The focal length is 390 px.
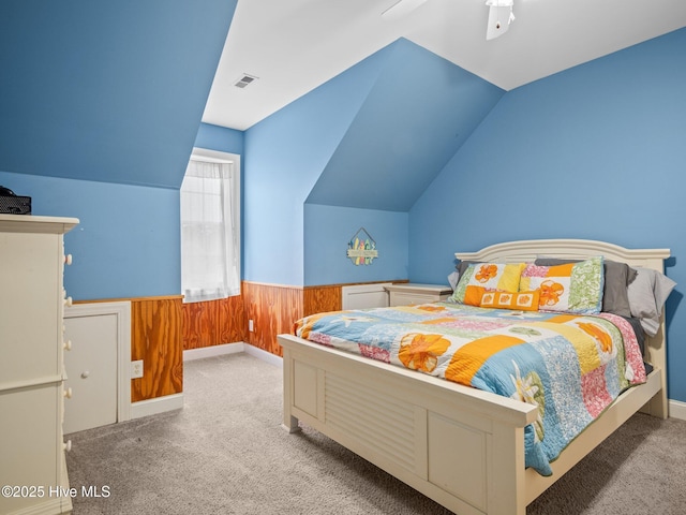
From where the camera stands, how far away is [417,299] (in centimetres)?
377

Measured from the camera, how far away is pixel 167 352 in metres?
2.69

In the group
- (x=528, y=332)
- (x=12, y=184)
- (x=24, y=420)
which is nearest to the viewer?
(x=24, y=420)

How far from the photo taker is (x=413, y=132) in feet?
11.3

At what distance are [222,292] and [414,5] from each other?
10.2ft

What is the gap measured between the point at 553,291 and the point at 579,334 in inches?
30.1

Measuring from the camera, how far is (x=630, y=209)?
2.79 meters

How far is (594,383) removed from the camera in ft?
6.02

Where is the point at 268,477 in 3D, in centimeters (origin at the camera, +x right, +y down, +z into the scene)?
(-36, 105, 188)

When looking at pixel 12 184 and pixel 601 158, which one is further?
pixel 601 158

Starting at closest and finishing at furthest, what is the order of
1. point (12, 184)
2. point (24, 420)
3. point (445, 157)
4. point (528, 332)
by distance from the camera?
point (24, 420) → point (528, 332) → point (12, 184) → point (445, 157)

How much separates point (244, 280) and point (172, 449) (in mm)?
2406

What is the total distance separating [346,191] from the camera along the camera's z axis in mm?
3684

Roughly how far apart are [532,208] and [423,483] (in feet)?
8.39

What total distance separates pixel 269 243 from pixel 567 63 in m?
3.00

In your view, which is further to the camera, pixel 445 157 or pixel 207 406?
pixel 445 157

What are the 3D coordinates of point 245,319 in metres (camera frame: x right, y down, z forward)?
(-1.09, 0.69, 4.40)

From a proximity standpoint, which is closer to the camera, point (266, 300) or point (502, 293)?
point (502, 293)

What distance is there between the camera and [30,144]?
215 centimetres

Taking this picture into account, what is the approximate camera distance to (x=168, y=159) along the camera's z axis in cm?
254

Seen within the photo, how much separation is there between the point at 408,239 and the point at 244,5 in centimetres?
283

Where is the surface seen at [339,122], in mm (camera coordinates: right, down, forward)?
(-30, -1078, 3152)

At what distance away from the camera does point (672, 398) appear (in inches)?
103
